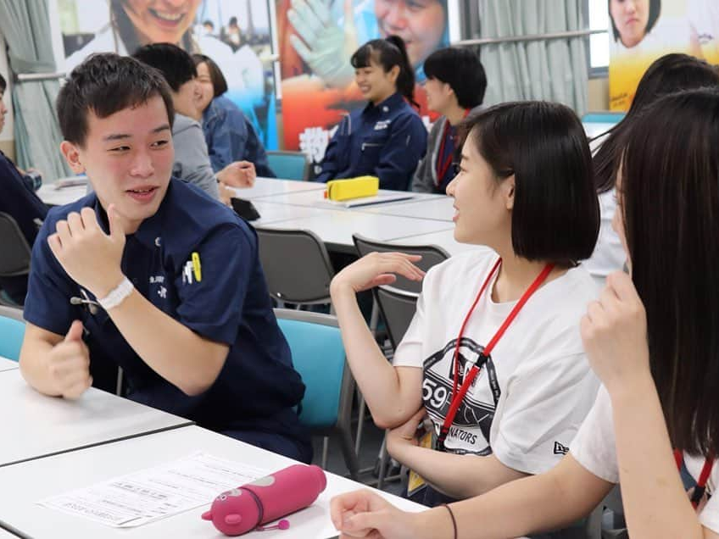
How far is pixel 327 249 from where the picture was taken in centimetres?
370

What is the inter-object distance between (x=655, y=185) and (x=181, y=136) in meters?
2.87

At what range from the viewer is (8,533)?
131 centimetres

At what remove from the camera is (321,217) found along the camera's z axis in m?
4.22

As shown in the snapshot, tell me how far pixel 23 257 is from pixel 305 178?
213cm

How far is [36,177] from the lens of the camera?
221 inches

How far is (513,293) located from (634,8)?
4457 mm

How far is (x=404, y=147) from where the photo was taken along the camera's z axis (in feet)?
17.9

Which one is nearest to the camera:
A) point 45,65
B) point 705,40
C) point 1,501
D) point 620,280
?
point 620,280

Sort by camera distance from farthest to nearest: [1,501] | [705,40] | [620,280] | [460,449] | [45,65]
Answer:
1. [45,65]
2. [705,40]
3. [460,449]
4. [1,501]
5. [620,280]

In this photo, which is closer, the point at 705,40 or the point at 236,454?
the point at 236,454

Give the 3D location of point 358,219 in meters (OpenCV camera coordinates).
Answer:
(-0.01, -0.21, 4.14)

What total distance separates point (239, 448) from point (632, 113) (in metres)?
1.52

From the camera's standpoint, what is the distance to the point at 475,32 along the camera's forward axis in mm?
6869

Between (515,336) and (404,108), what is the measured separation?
12.9ft

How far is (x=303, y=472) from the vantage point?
4.43ft

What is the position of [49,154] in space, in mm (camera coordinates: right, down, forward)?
(-2406, -892, 7708)

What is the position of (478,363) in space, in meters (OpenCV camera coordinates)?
(0.21, 0.17, 1.74)

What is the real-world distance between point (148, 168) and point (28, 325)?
18.2 inches

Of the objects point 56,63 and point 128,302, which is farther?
point 56,63

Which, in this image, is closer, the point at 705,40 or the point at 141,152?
the point at 141,152

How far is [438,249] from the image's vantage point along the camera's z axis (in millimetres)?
2898

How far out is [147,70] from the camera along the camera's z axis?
214 centimetres
